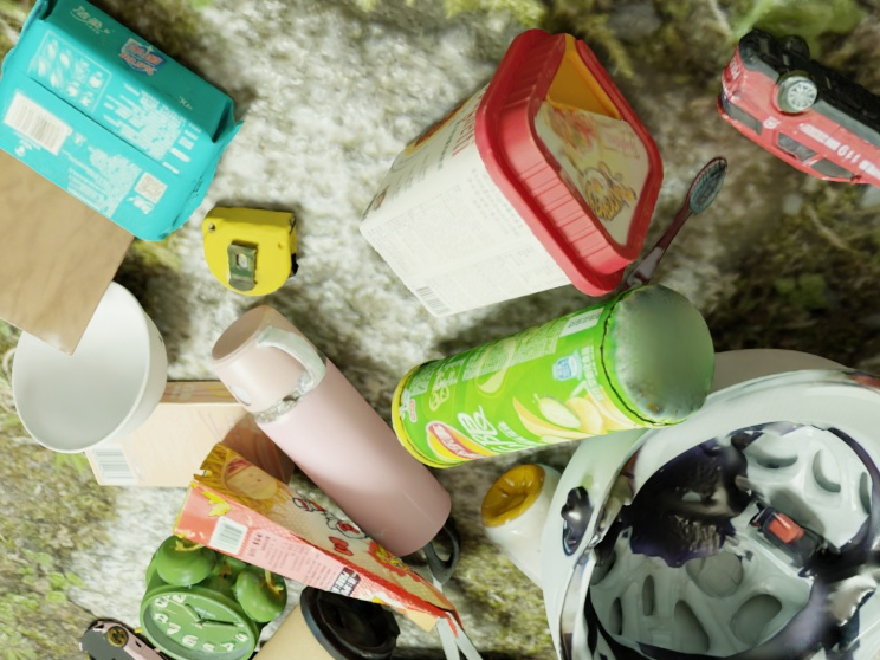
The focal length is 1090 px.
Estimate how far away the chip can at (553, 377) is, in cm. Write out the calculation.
Opposite edges: (391, 409), (713, 346)
Actual span parallel to the image plane ≈ 18.7 cm
Span in the image = √((713 − 391)² + (409 − 346)²) = 328 px
Distance from the camera = focal length × actual span ÷ span in the image = 1090 × 18.7 ÷ 328 = 62.1 cm
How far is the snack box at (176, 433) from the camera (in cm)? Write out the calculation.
Opposite edges: (87, 459), (290, 461)
Actual span parallel to the image plane ≈ 15.0 cm
Span in the image = √((290 − 87)² + (461 − 459)²) = 203 px
Distance from the camera = focal length × actual span ÷ span in the image = 1090 × 15.0 ÷ 203 = 80.5 cm
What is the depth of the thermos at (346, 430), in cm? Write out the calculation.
Opposite edges: (229, 325), (433, 539)
Actual span parallel to the image plane ≈ 20.0 cm
Span in the image = √((433 − 229)² + (539 − 325)²) = 296 px
Distance from the camera = focal length × actual span ÷ span in the image = 1090 × 20.0 ÷ 296 = 73.6 cm
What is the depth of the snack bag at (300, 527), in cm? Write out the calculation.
Opposite edges: (180, 512), (462, 621)
Actual span parallel to the image plane ≈ 21.0 cm
Span in the image = √((462 − 180)² + (621 − 512)²) = 302 px
Distance from the camera = focal length × actual span ÷ span in the image = 1090 × 21.0 ÷ 302 = 75.8 cm
